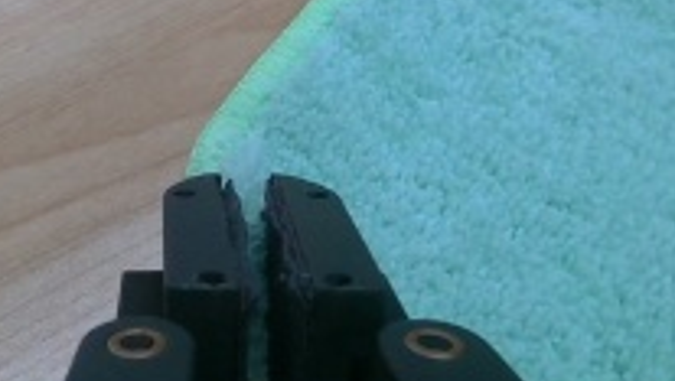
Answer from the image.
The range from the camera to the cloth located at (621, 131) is 0.13 meters.
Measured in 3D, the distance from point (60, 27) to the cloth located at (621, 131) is 0.10 meters.
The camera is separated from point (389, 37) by 0.13 meters.
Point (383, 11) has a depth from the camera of 0.14 meters.
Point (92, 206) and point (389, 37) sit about 0.06 meters from each other.
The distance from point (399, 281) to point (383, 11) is 0.06 meters.
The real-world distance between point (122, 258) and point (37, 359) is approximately 0.02 meters.
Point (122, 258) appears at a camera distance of 0.11 meters.
